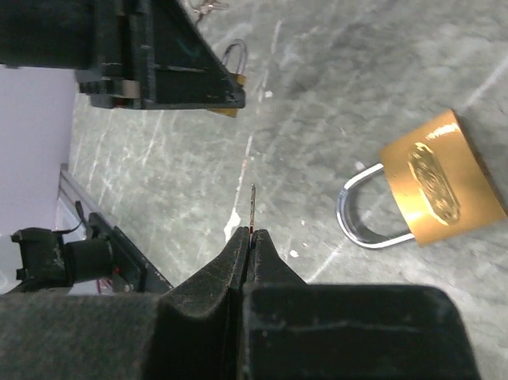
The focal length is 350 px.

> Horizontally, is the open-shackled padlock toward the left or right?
right
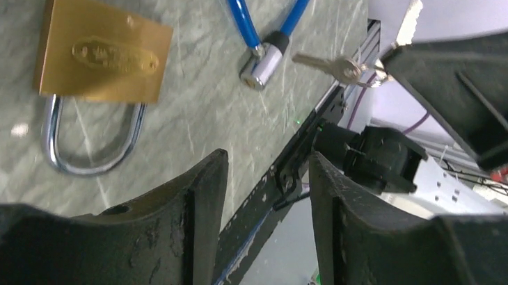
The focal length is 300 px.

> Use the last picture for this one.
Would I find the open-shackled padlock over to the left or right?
left
